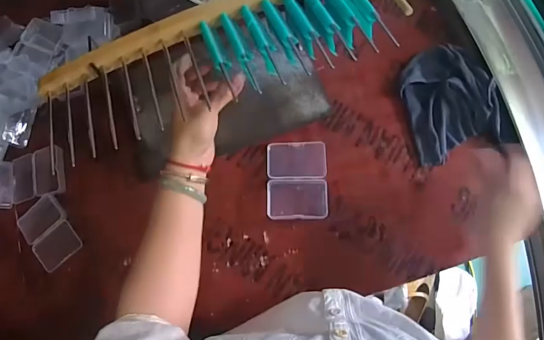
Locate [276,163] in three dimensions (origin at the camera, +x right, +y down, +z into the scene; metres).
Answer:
(0.006, -0.009, 0.554)

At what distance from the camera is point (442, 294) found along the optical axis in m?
1.218

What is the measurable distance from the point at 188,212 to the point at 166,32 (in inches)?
8.79

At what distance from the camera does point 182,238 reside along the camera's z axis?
0.427 metres

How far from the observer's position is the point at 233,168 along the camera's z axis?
22.23 inches

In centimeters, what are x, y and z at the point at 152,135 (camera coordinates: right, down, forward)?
(-17.8, -5.2, 57.5)

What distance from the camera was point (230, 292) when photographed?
0.529 m

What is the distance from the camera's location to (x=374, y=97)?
22.83 inches

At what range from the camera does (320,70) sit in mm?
599

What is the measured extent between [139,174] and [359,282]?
0.359 meters

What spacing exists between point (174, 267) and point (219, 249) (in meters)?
0.128

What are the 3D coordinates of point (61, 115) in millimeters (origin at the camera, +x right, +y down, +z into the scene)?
(-361, -98, 614)

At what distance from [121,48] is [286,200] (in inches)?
11.84

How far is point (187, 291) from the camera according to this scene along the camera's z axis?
0.432 meters

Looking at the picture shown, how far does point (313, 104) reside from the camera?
58.2cm

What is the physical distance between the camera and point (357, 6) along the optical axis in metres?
0.457
